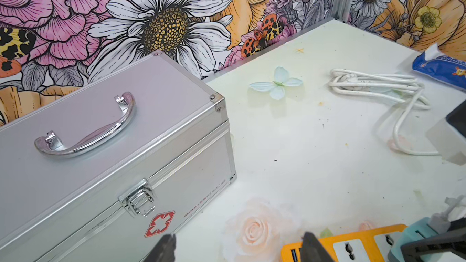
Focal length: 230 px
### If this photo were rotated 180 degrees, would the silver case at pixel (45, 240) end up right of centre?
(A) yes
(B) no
(A)

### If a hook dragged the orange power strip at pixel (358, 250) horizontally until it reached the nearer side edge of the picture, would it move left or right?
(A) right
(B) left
(A)

